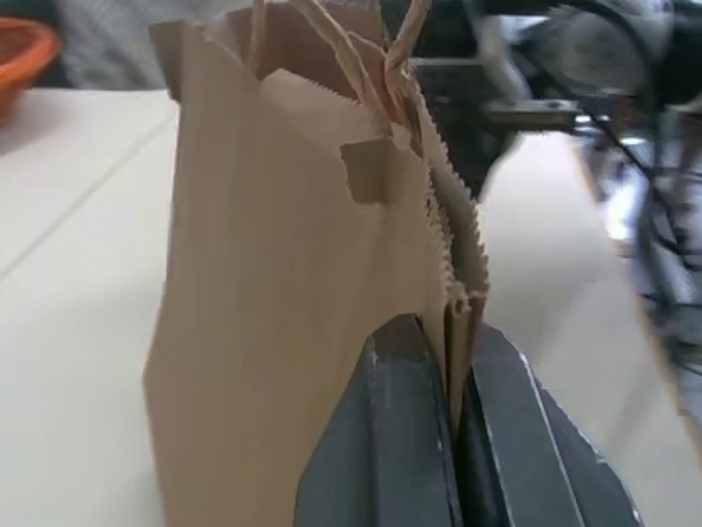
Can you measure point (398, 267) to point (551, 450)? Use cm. roughly 3.4 cm
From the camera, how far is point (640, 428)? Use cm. roughly 31.3 cm
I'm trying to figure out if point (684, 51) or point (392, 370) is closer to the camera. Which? point (392, 370)
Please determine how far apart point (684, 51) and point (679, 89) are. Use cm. roughly 2.0 cm
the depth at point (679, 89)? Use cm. roughly 35.7 cm
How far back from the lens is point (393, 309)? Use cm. roughly 9.0 cm
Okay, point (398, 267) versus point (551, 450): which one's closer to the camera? point (551, 450)
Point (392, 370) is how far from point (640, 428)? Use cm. roughly 28.5 cm
